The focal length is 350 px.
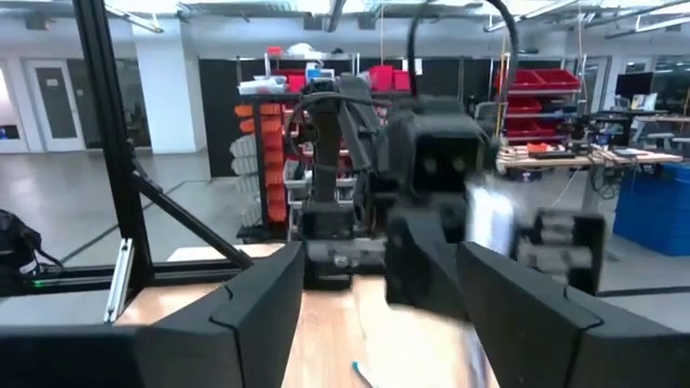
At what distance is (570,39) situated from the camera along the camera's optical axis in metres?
5.095

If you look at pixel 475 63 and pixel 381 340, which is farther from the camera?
pixel 475 63

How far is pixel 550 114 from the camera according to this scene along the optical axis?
462.9cm

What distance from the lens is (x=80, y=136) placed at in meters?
5.101

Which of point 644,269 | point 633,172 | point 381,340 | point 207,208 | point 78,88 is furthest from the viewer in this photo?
point 78,88

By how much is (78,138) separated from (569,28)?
7.473m

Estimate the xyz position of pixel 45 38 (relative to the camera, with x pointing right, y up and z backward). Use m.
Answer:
(-4.155, 2.174, -4.744)

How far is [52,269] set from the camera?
28.29 inches

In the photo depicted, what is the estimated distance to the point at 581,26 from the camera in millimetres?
4923

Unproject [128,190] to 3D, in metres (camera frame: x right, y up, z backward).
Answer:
(-0.403, 0.010, -0.638)

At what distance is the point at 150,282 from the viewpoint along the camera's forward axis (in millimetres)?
697

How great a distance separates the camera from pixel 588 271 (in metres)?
0.205

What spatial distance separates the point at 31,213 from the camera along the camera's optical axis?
3.572 m

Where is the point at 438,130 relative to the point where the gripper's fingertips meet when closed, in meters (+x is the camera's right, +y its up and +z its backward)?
(0.049, 0.060, -0.114)

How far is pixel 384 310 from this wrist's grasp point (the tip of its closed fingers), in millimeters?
536

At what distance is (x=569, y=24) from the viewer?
504.8 centimetres

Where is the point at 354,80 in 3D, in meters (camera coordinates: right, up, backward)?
(0.011, 0.158, -0.477)

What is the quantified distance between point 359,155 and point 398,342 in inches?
12.13

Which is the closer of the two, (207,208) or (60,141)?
(207,208)

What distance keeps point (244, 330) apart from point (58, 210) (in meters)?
4.735

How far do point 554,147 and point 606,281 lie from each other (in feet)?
3.405

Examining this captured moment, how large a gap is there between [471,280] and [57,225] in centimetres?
427.8

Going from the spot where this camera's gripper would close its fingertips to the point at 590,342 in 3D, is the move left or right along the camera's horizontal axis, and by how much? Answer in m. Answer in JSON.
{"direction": "right", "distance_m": 0.029}

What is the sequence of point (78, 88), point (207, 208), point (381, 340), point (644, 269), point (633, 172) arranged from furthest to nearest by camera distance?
point (78, 88) > point (207, 208) > point (633, 172) > point (644, 269) > point (381, 340)

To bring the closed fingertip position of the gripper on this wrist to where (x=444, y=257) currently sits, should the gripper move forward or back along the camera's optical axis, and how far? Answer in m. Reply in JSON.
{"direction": "forward", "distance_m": 0.066}

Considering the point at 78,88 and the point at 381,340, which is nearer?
the point at 381,340

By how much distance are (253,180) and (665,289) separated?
9.783ft
